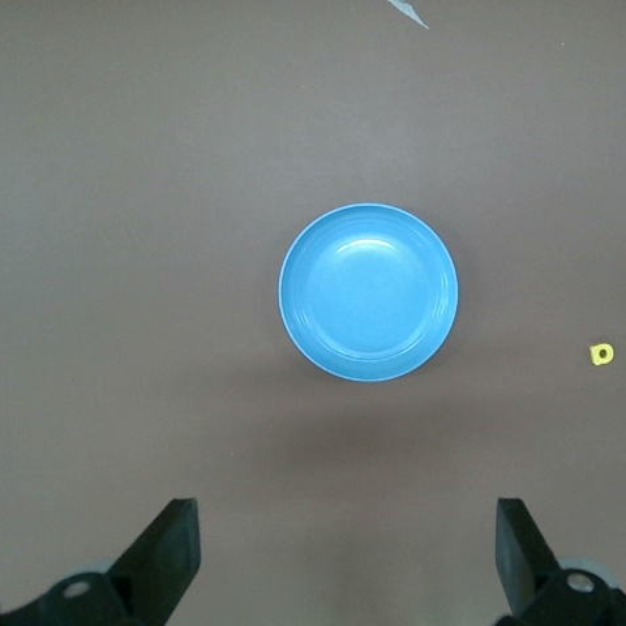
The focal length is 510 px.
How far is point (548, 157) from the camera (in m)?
0.56
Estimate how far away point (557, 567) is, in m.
0.12
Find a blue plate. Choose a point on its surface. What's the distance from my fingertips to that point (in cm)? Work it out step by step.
Where the fingertips would meet: pixel (349, 509), depth ≈ 16.4 cm
Blue plate: pixel (369, 281), depth ≈ 57.1 cm
Forward = object depth - fingertip depth = 57.1 - 16.4 = 40.7 cm
Right of the fingertips ≈ -0.2 cm
Down from the fingertips ≈ -10.5 cm
Total distance = √(forward² + right² + down²) = √(40.7² + (-0.2)² + (-10.5)²) = 42.0 cm
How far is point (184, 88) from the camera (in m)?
0.54
